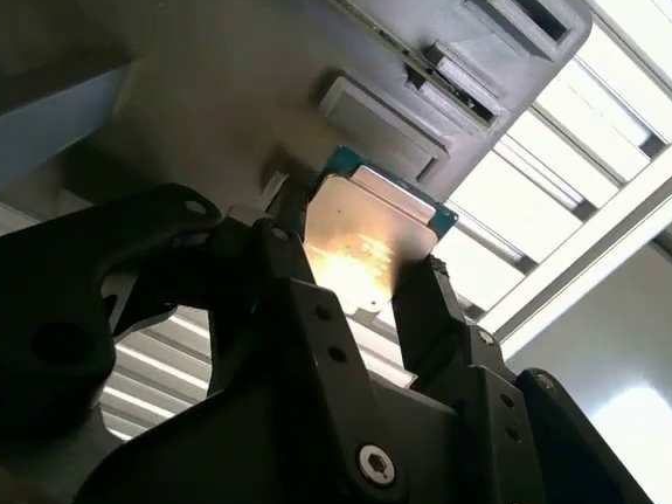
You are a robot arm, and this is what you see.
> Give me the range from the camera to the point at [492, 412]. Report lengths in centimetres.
8.5 cm
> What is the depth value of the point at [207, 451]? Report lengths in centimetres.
6.3 cm
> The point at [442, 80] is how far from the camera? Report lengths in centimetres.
17.0 cm
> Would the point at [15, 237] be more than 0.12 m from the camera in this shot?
no
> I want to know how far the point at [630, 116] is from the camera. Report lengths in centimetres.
20.4 cm
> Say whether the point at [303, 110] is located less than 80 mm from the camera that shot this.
no
